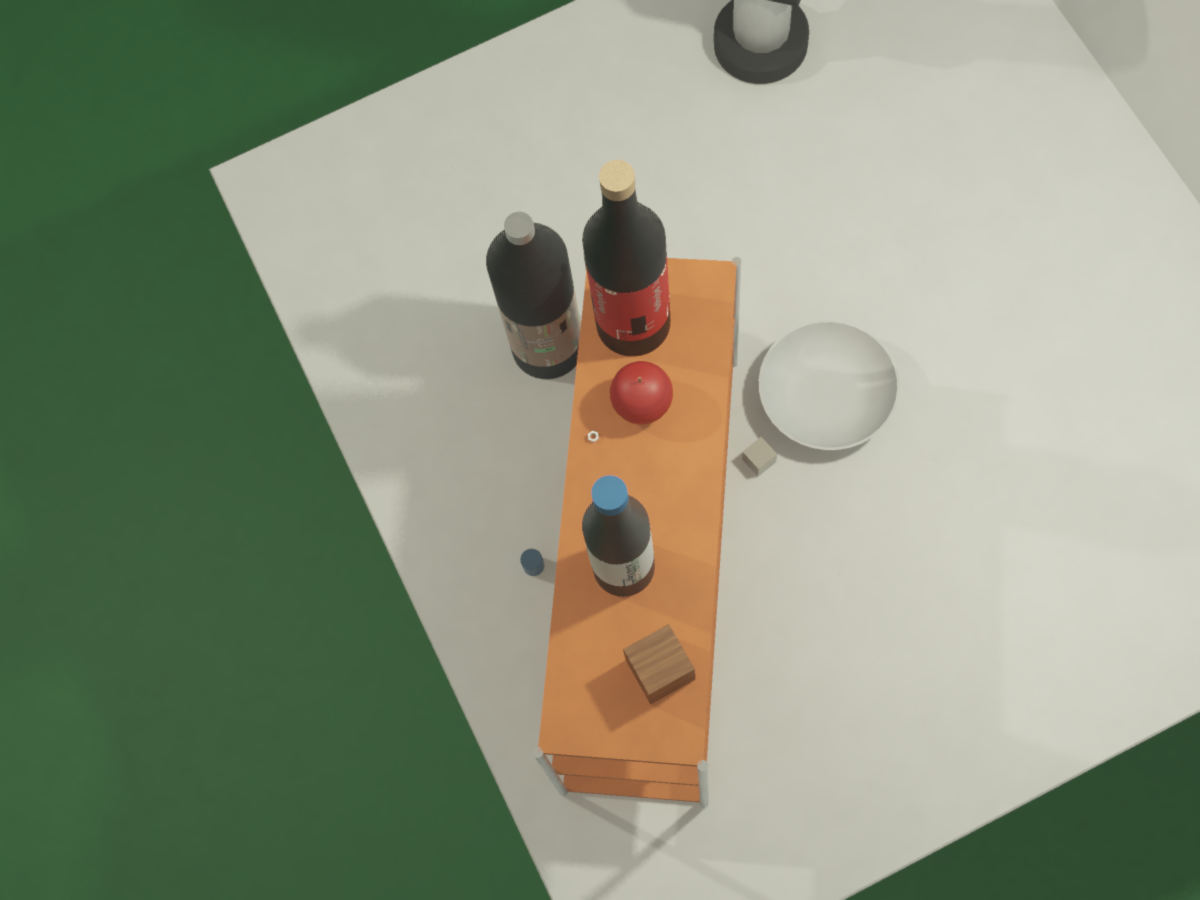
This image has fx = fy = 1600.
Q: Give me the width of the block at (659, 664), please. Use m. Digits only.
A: 0.05
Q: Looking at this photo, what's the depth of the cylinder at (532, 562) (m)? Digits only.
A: 1.80
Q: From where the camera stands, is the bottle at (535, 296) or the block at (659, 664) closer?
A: block
